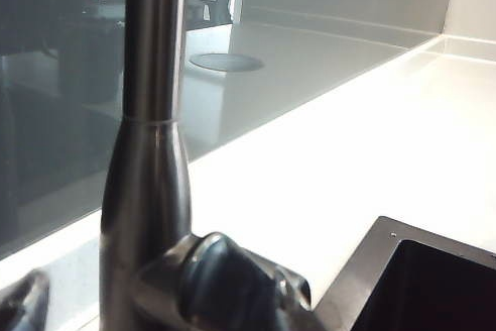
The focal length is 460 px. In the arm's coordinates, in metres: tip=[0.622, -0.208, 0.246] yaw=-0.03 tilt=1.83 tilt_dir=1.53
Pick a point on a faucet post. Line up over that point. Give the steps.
Faucet post: at (149, 62)
Spot straight below the gripper: below the image
Gap right in the image ≈ -0.012 m
Gap up in the image ≈ 0.089 m
Image right, in the arm's axes = (cos(yaw), sin(yaw)) = (cos(-0.03), sin(-0.03)) = (1.000, -0.030)
Image up, in the arm's axes = (-sin(yaw), cos(yaw)) = (0.030, 1.000)
Move = gap right × image right + gap up × image up = -0.012 × (1.000, -0.030) + 0.089 × (0.030, 1.000) = (-0.009, 0.089) m
Goal = tip + move = (0.622, -0.208) + (-0.009, 0.089) = (0.613, -0.119) m
Distance to move = √((-0.009)² + 0.089²) = 0.089 m
Lined up to begin with (within 0.02 m)? 0.089 ≥ 0.02, so no
